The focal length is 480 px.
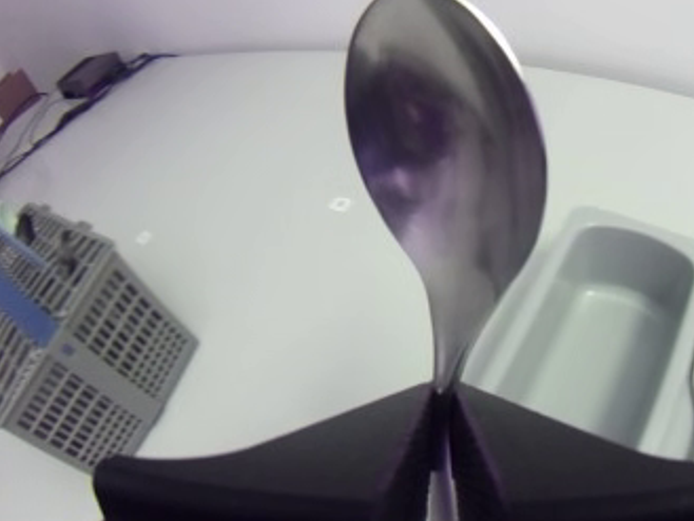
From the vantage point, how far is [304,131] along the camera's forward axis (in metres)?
0.524

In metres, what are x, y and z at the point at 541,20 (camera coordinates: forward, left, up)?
(0.446, -0.199, 0.267)

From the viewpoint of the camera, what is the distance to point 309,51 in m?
0.684

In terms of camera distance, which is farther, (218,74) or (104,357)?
(218,74)

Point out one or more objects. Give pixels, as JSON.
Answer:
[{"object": "spoon", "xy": [444, 146]}]

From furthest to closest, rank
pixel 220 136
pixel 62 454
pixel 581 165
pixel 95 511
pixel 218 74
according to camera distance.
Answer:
pixel 218 74
pixel 220 136
pixel 581 165
pixel 95 511
pixel 62 454

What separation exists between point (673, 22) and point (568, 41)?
124 millimetres

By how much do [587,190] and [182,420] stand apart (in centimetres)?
35.9

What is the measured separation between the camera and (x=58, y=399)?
270 millimetres

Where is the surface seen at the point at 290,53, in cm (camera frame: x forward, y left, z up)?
(69.7, 10.0, 31.8)

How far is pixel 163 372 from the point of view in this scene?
13.69 inches

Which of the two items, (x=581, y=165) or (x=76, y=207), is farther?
(x=76, y=207)

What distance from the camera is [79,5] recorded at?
3.347ft

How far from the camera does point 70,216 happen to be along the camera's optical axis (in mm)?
613

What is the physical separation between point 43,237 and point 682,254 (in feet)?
1.476

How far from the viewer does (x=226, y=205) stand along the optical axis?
0.480 metres

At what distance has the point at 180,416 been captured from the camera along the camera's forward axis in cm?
33.5

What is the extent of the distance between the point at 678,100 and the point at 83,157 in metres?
0.874
